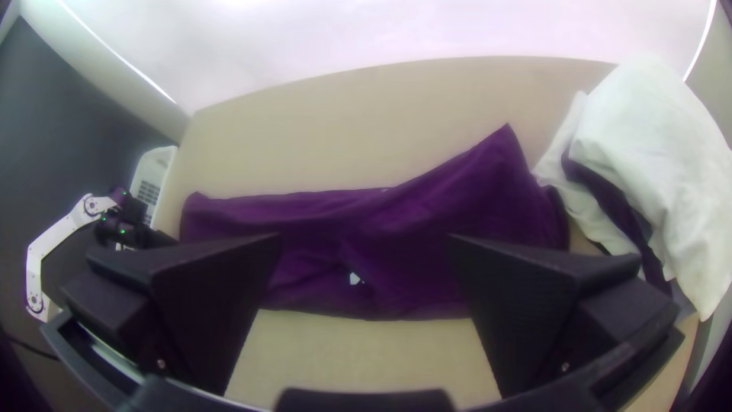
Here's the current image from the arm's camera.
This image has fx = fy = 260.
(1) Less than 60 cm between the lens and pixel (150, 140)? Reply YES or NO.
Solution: NO
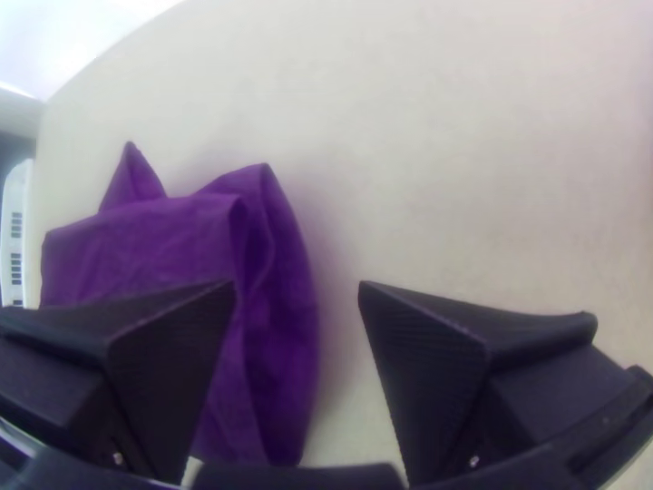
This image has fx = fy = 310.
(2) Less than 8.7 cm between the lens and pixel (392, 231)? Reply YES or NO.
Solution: NO
